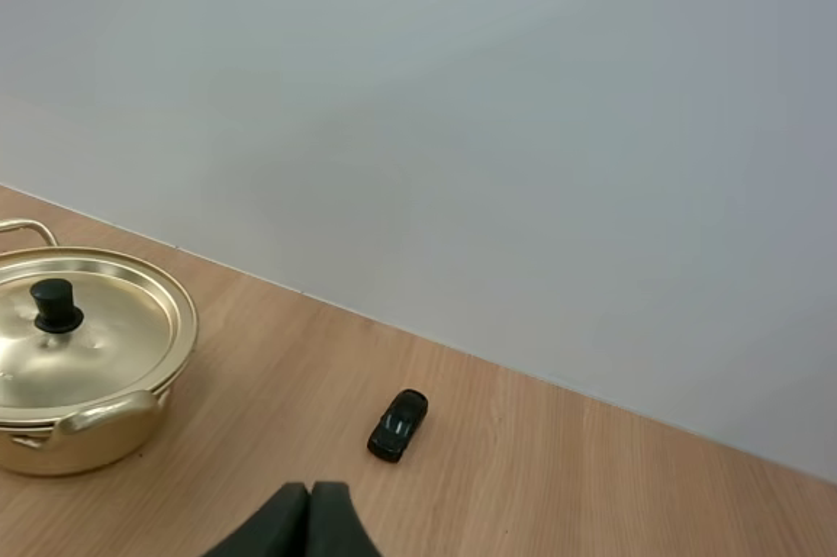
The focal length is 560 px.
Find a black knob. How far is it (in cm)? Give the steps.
Location: (60, 318)
Opposite edges: (53, 279), (61, 332)
Size in the image = sqrt((61 - 53)^2 + (332 - 279)^2) = 54 px
Real size: about 3.2 cm
Distance from the camera = focal length * real size / size in the image = 560 * 3.2 / 54 = 33.2 cm
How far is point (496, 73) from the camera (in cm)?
38.8
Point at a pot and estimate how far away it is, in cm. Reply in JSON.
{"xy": [50, 348], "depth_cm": 33.1}
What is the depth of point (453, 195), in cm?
45.0
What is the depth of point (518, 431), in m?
0.470
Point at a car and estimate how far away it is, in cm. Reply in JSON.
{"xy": [405, 414], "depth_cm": 42.9}
